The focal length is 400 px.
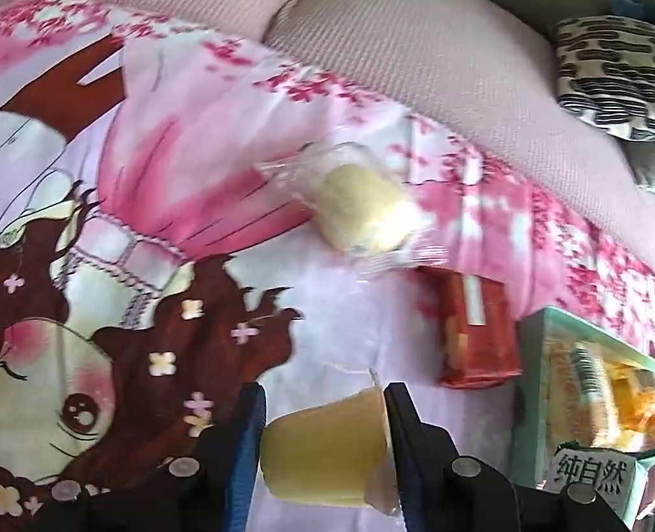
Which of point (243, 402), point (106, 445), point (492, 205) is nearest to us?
point (243, 402)

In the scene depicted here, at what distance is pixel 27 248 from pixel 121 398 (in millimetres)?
93

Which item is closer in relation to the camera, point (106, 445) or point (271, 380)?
point (106, 445)

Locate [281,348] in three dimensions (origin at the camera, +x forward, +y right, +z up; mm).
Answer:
(189, -23, -40)

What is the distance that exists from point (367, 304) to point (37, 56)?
1.001ft

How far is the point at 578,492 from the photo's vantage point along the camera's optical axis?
6.0 centimetres

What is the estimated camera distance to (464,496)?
0.066 m

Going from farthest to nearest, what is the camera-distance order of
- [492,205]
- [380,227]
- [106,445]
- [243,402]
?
[492,205] > [380,227] > [106,445] > [243,402]

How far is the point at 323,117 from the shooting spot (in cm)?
27.1

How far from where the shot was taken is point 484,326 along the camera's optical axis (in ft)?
0.681

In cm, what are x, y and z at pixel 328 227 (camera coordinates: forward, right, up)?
(21.2, 0.1, 2.1)

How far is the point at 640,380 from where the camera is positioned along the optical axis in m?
0.211

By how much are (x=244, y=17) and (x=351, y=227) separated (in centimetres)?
31.0

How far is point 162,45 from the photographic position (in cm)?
25.6

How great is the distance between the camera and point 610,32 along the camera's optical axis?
0.413m

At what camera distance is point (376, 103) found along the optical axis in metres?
0.307

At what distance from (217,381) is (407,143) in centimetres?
22.2

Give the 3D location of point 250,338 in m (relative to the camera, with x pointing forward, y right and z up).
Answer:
(0.186, -0.037, -0.035)

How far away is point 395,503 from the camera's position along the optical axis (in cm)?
8.6

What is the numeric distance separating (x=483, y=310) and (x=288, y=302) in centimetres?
11.0

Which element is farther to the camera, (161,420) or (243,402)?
(161,420)

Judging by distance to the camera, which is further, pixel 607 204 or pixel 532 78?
pixel 532 78

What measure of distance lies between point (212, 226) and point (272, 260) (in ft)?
0.124
